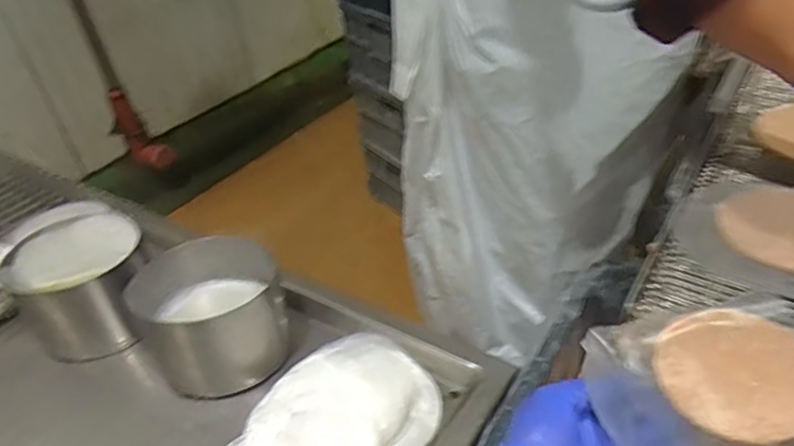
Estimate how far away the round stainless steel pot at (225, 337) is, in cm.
63.5
